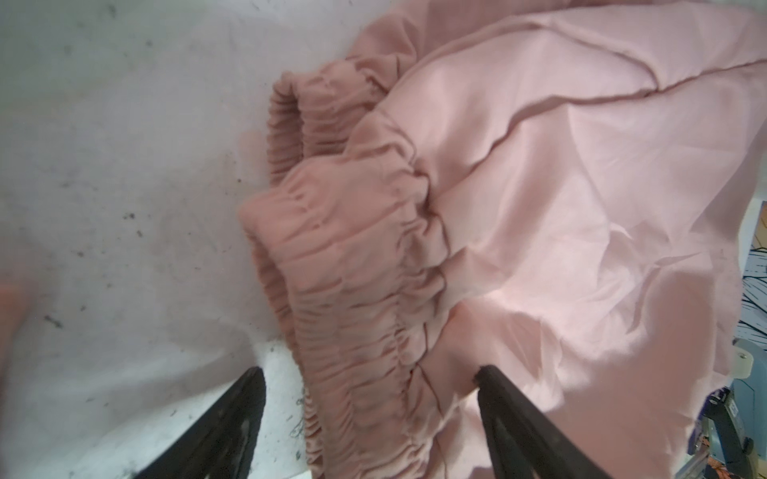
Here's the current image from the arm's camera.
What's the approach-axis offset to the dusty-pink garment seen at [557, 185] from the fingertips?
2.5 cm

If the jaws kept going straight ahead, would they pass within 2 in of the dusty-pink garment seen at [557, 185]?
no

